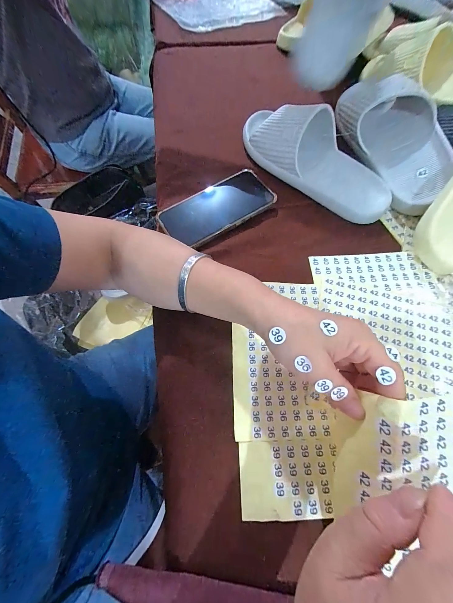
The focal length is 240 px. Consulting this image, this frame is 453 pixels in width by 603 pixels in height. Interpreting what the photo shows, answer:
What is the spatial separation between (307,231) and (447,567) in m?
0.31

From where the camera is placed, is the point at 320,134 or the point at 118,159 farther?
the point at 118,159

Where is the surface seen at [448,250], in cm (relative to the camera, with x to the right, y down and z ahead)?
(26.9, -6.4, 28.5)

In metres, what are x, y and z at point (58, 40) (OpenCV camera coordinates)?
(-0.400, -0.627, 0.531)

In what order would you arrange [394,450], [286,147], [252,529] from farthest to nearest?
[286,147]
[252,529]
[394,450]

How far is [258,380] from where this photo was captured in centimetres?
25.8

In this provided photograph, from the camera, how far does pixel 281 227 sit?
1.079ft

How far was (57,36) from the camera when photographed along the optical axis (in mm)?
524

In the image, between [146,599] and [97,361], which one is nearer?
[146,599]

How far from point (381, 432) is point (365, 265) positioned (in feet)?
0.69

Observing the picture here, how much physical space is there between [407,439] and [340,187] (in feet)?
1.05

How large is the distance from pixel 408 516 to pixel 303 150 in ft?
1.25

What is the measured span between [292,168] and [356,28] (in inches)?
26.83

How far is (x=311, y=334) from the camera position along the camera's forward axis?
17.8cm

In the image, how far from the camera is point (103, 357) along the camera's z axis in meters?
0.47

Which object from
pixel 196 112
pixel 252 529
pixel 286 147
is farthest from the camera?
pixel 196 112

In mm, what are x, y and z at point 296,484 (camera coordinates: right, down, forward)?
(65, 167, 229)

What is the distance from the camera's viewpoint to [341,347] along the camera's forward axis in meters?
0.18

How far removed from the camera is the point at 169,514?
0.23 m

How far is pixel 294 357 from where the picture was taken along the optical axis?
181 millimetres

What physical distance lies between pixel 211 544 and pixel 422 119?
58.6cm

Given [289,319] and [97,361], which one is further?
[97,361]

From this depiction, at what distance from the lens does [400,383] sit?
0.17 meters
